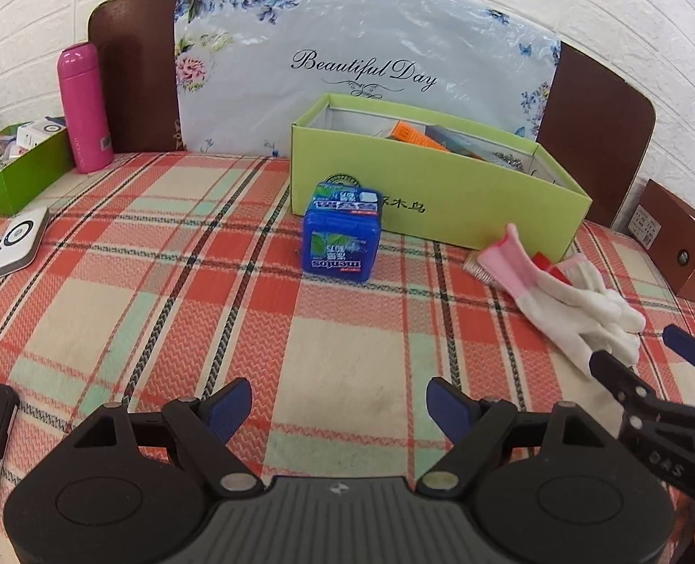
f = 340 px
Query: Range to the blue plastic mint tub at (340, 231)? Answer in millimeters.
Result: about 231mm
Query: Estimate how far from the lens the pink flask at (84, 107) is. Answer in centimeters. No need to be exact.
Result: about 31cm
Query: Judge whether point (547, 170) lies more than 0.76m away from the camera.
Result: no
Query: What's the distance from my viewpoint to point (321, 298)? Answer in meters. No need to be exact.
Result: about 0.25m
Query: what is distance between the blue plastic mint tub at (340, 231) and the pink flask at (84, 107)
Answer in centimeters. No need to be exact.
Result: about 41cm
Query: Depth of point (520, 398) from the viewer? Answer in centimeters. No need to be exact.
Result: about 21cm
